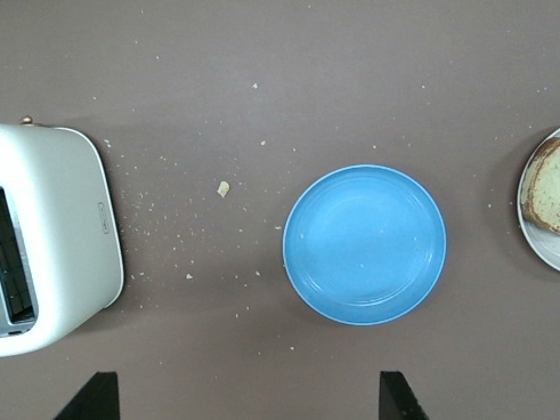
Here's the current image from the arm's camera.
[request] How much deeper does the surface at x=136, y=309 sit in the image than the surface at x=64, y=134?
[reply] About 80 mm.
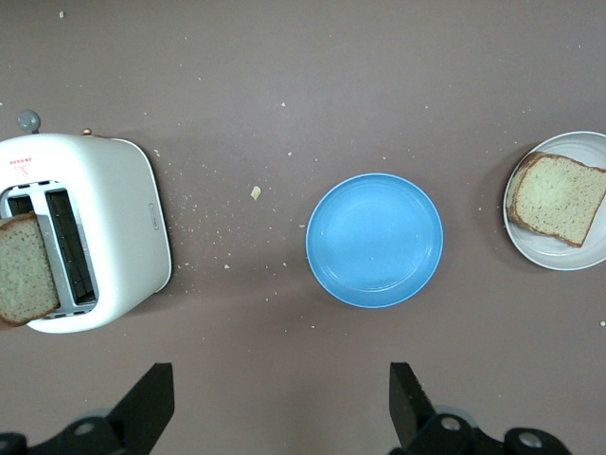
[request] How much deeper does the surface at x=14, y=325 sit in the image than the surface at x=396, y=394?
[reply] About 222 mm.
